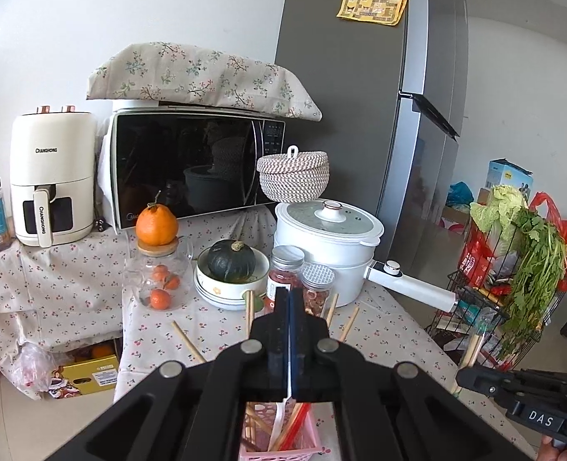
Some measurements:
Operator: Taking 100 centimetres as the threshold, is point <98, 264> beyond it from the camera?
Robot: No
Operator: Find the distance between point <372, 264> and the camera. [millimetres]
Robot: 516 millimetres
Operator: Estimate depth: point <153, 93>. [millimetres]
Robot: 381 millimetres
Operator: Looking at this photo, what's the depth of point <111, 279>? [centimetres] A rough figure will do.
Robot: 52 centimetres
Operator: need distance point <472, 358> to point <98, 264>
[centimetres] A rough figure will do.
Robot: 68 centimetres
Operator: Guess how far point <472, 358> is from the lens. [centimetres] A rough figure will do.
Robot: 15 centimetres
